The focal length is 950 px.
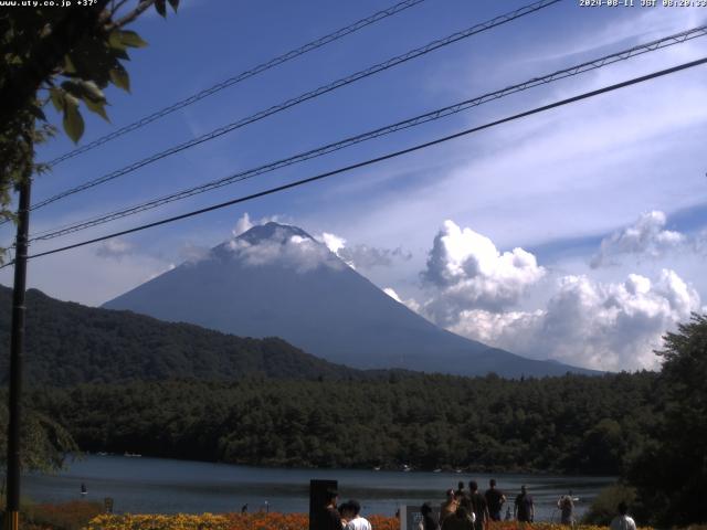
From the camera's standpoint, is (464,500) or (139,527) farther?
(139,527)

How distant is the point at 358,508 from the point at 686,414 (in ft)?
72.1

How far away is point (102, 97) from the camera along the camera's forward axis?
369 cm

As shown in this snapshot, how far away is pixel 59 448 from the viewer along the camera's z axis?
22.2 meters

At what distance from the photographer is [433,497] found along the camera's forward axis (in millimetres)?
51281

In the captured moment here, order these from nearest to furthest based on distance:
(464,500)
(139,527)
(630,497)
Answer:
(464,500), (139,527), (630,497)

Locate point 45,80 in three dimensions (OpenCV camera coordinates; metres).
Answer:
(-1.19, -0.72, 3.67)

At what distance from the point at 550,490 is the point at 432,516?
5320cm

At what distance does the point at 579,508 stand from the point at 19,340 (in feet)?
115

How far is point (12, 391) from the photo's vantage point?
568 inches

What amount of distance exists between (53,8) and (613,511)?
26.7 meters

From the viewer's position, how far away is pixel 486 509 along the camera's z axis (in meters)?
15.3

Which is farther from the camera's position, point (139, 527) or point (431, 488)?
point (431, 488)

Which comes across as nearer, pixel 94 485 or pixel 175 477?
pixel 94 485

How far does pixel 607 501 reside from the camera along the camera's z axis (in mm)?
28203

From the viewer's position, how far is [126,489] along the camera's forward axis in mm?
56250

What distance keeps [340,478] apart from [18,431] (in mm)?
66519

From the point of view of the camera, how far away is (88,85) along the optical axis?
3656 mm

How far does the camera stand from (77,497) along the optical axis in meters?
46.7

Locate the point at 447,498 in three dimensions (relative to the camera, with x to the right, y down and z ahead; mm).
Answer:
(1329, 3287, 13297)

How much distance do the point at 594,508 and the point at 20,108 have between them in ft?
88.6

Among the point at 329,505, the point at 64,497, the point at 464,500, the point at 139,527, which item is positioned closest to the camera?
the point at 329,505

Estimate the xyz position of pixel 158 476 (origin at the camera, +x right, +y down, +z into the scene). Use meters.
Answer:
(-15.42, 16.73, 74.75)
